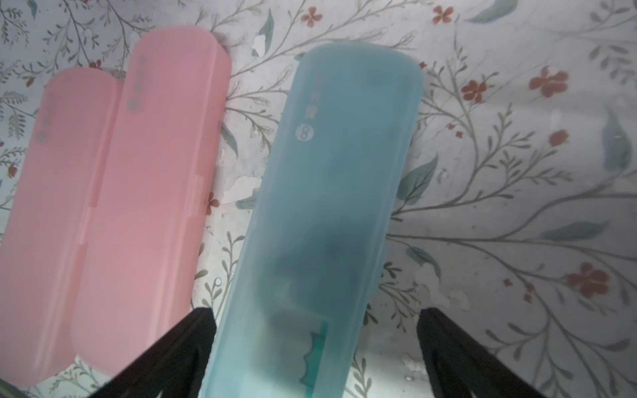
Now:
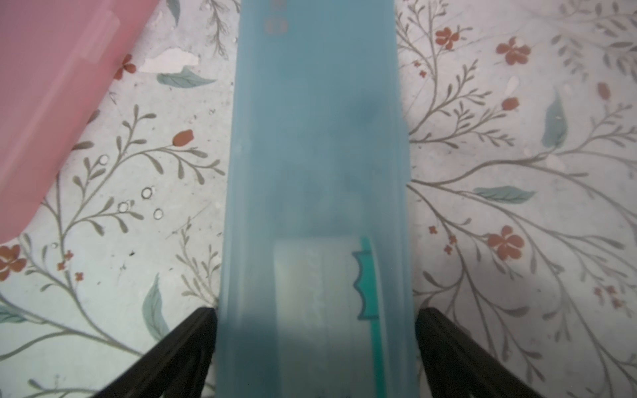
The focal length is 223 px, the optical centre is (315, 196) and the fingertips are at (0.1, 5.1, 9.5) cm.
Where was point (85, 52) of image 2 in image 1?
[190, 212]
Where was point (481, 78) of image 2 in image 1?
[520, 120]
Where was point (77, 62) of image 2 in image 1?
[187, 221]
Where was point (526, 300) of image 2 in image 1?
[625, 332]
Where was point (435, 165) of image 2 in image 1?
[493, 220]
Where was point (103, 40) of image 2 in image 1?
[196, 195]
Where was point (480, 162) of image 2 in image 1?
[541, 206]
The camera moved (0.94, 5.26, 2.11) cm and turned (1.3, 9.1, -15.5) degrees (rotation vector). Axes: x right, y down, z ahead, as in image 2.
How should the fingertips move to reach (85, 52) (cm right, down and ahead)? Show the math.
Same point in image 1: (190, 212)
Lens distortion: small, but non-square pixels can throw off triangulation
Estimated depth ≈ 11.1 cm
Right of the camera ≈ -11.5 cm
Down from the camera ≈ -6.7 cm
From the fingertips = (right, down, depth) − fingertips = (-11.5, -6.7, 11.1) − (0.1, 5.1, 9.5) = (-11.6, -11.8, 1.6) cm
Between the fingers? no
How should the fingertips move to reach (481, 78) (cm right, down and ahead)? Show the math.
Same point in image 1: (520, 120)
Lens distortion: small
Without the rotation = (520, 120) rotated by (-1.3, -9.1, 15.5) degrees = (472, 180)
Parallax in y = 180 − 78 = 102 px
Pixels from centre = 180 − 196 = -16 px
Depth = (focal length × move down − pixels from centre × move ahead) ÷ parallax = (223 × 5.26 − (-16) × 2.11) ÷ 102 = (1172.98 − (-33.76)) ÷ 102 = 1206.74 ÷ 102 = 11.8 cm
Right of the camera ≈ 8.8 cm
Down from the camera ≈ -5.8 cm
From the fingertips = (right, down, depth) − fingertips = (8.8, -5.8, 11.8) − (0.1, 5.1, 9.5) = (8.7, -10.9, 2.3) cm
Between the fingers? no
